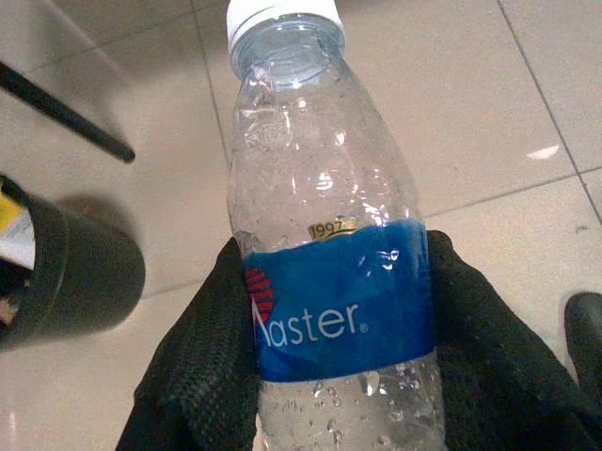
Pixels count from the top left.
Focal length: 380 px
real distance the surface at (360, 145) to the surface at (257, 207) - 0.026 m
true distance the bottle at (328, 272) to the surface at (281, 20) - 0.056 m
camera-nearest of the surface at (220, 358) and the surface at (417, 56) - the surface at (220, 358)
